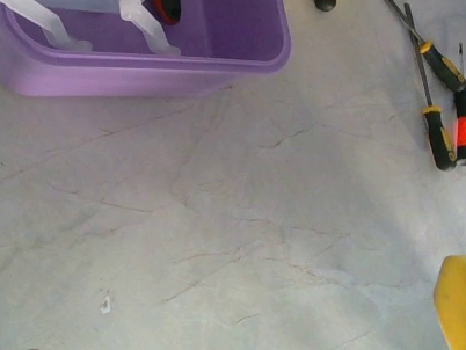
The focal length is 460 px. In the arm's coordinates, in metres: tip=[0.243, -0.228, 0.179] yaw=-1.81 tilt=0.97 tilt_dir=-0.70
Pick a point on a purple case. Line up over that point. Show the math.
Purple case: pixel (231, 34)
Going straight down, the gripper lands at: (25, 287)
Offset right in the picture ≈ 0.096 m
Offset up in the picture ≈ 0.149 m
Picture right, in the arm's axes = (cos(yaw), sin(yaw)) = (cos(-1.81), sin(-1.81)) = (-0.237, -0.972)
Picture up, in the arm's axes = (-sin(yaw), cos(yaw)) = (0.972, -0.237)
Move = offset right * picture right + offset up * picture up = 0.096 * (-0.237, -0.972) + 0.149 * (0.972, -0.237) = (0.122, -0.129) m
Target = tip + move = (0.243, -0.228) + (0.122, -0.129) = (0.365, -0.357) m
Distance to move = sqrt(0.122^2 + (-0.129)^2) = 0.178 m
Already lined up (within 0.02 m)? 0.178 >= 0.02, so no
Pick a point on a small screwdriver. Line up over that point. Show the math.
Small screwdriver: pixel (439, 143)
Going straight down, the gripper lands at: (25, 287)
Offset right in the picture ≈ 0.342 m
Offset up in the picture ≈ 0.121 m
Picture right, in the arm's axes = (cos(yaw), sin(yaw)) = (cos(-1.81), sin(-1.81)) = (-0.237, -0.972)
Picture up, in the arm's axes = (-sin(yaw), cos(yaw)) = (0.972, -0.237)
Move = offset right * picture right + offset up * picture up = 0.342 * (-0.237, -0.972) + 0.121 * (0.972, -0.237) = (0.037, -0.361) m
Target = tip + move = (0.243, -0.228) + (0.037, -0.361) = (0.280, -0.589) m
Distance to move = sqrt(0.037^2 + (-0.361)^2) = 0.363 m
Already lined up (within 0.02 m)? 0.363 >= 0.02, so no
